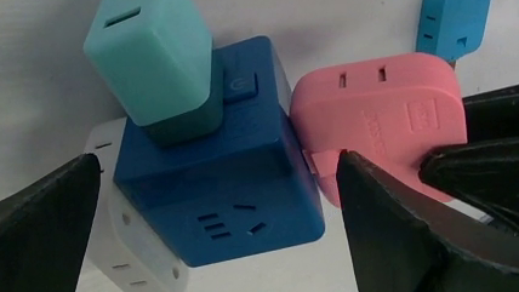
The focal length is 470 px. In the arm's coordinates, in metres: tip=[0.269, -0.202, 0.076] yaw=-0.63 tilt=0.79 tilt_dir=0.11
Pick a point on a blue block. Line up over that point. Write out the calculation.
Blue block: pixel (231, 194)
Going straight down, the gripper lands at: (219, 158)
Offset right in the picture ~ 0.005 m
Offset up in the picture ~ -0.015 m
Picture right, in the arm's axes = (cos(yaw), sin(yaw)) = (cos(-0.63), sin(-0.63)) = (0.808, -0.589)
Picture up, in the arm's axes = (-sin(yaw), cos(yaw)) = (0.589, 0.808)
Move = offset right * picture right + offset up * picture up = 0.005 * (0.808, -0.589) + (-0.015) * (0.589, 0.808) = (-0.005, -0.015) m
New position = tip + move = (0.269, -0.202) + (-0.005, -0.015) = (0.264, -0.217) m
Length of the move = sqrt((-0.005)**2 + (-0.015)**2) = 0.016 m
Lined up before the move (within 0.02 m)? 0.016 < 0.02, so yes
